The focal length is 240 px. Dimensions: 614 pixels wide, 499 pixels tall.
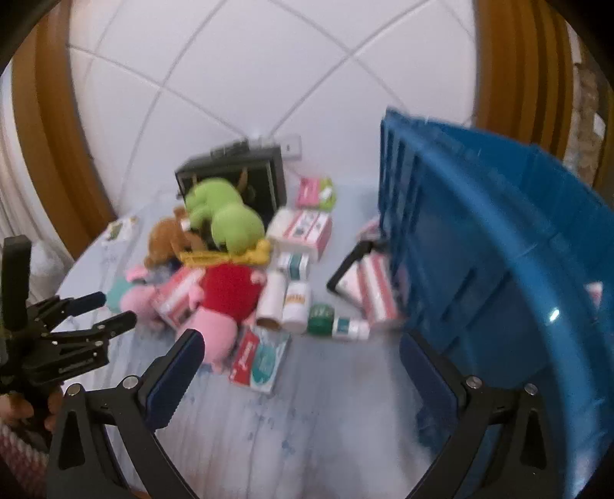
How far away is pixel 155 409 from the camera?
0.056m

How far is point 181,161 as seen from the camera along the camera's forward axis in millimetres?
572

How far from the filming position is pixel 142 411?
50 mm

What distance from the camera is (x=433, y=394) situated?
6.9 centimetres
